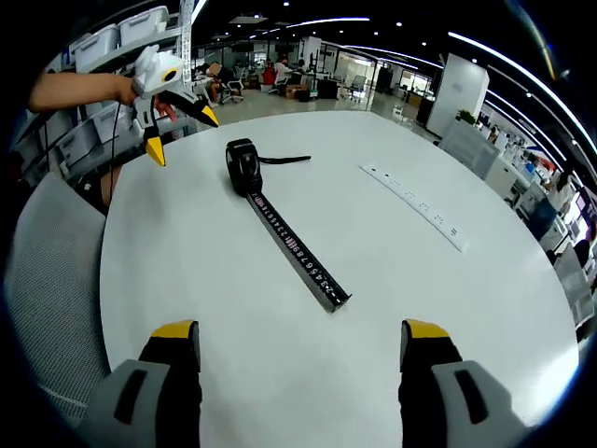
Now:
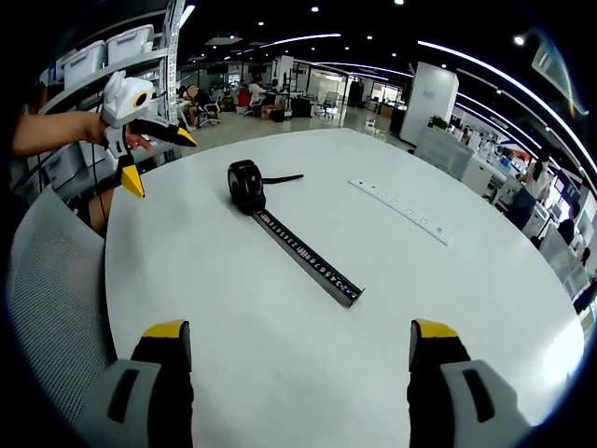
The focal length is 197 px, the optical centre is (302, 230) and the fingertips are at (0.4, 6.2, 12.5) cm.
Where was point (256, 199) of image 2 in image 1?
[252, 180]
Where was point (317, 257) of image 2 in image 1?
[305, 250]
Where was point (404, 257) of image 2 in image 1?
[409, 258]
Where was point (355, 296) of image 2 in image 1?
[340, 301]
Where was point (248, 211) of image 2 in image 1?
[243, 193]
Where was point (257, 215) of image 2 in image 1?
[252, 197]
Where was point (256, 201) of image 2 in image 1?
[250, 182]
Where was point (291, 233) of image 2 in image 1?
[282, 220]
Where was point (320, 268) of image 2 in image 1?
[307, 263]
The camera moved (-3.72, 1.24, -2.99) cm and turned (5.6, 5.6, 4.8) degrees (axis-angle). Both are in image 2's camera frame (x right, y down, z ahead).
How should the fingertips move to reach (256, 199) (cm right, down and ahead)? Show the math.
Same point in image 1: (252, 180)
Lens distortion: too large to triangulate
Depth ≈ 33.7 cm
Right of the camera ≈ -7.9 cm
Down from the camera ≈ -5.5 cm
Offset = (right, down, depth) − fingertips = (-7.9, -5.5, 33.7) − (0.4, 6.2, 12.5) = (-8.3, -11.7, 21.2) cm
Would closing now pinch that exact spot? no
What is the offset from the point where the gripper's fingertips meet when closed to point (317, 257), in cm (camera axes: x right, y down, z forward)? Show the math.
Same point in image 1: (305, 250)
Lens distortion: small
Corrected for the turn = (305, 250) rotated by (-5.6, -5.6, -4.8) degrees = (288, 270)
Shift in x = 288 − 317 = -29 px
Pixels from centre = 288 − 302 = -14 px
Depth = (focal length × move right − pixels from centre × move ahead) / shift = (197 × (-3.72) − (-14) × (-2.99)) / (-29) = (-732.84 − 41.86) / (-29) = -774.7 / (-29) = 26.7 cm
Right of the camera = (x − centre x) × depth / focal length = (317 − 302) × 26.7 / 197 = 2.0 cm
Down from the camera = (y − centre y) × depth / focal length = (257 − 230) × 26.7 / 197 = 3.7 cm
Offset = (right, down, depth) − fingertips = (2.0, 3.7, 26.7) − (0.4, 6.2, 12.5) = (1.6, -2.5, 14.2) cm
Would closing now pinch that exact spot? no
